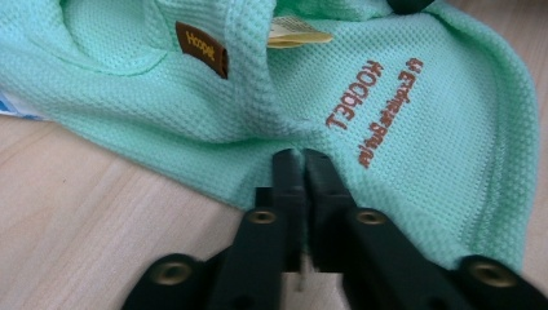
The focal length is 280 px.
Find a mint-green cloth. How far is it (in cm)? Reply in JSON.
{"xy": [96, 65], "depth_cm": 10.5}
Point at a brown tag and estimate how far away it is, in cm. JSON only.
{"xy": [200, 45], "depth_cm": 9.5}
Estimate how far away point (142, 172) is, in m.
0.10
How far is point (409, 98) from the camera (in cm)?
11.7
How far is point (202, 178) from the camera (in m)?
0.09
